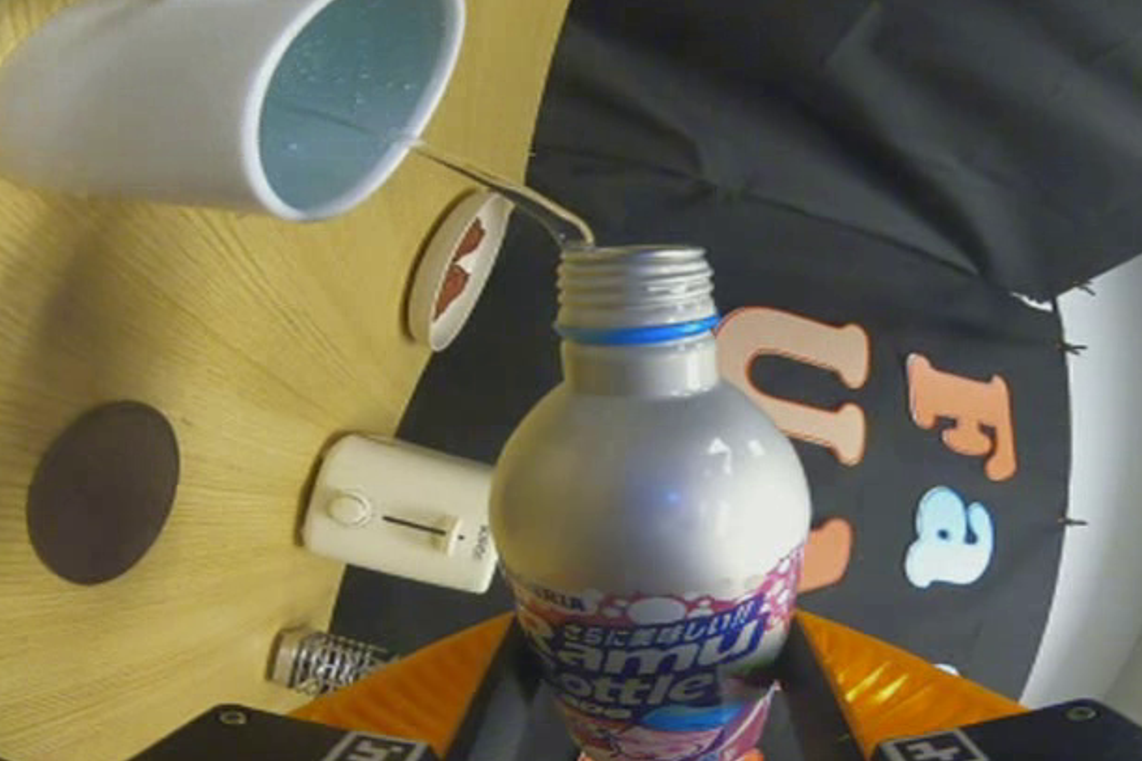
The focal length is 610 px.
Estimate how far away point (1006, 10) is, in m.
0.507
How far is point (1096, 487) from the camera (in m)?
1.210
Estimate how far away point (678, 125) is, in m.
0.823
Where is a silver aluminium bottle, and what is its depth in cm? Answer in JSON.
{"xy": [648, 511], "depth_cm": 9.9}
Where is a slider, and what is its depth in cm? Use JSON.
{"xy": [446, 534], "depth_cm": 48.4}
